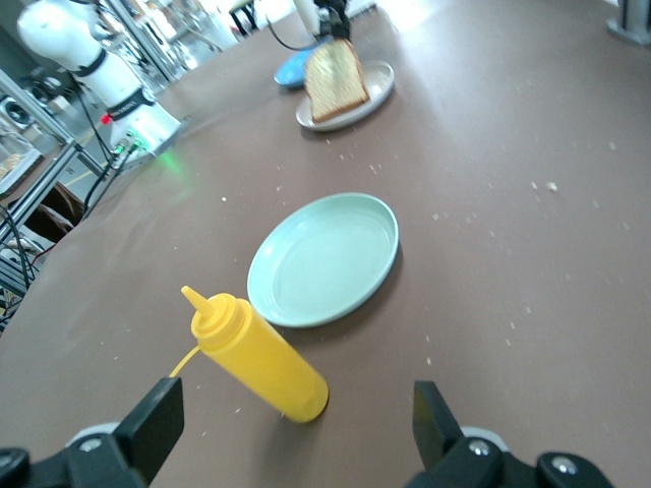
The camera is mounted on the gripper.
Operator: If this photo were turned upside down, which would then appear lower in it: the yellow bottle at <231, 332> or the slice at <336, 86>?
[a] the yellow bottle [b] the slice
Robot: [b] the slice
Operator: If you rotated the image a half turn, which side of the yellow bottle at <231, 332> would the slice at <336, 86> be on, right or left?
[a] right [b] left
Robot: [b] left
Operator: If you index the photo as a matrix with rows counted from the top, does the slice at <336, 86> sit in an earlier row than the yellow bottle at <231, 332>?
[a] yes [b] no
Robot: [a] yes
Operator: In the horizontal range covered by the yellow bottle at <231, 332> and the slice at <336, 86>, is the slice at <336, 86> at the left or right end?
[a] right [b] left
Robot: [a] right
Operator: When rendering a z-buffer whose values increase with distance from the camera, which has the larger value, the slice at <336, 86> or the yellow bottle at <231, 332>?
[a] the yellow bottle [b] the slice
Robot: [b] the slice
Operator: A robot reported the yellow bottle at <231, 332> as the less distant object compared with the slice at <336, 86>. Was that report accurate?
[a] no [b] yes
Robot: [b] yes
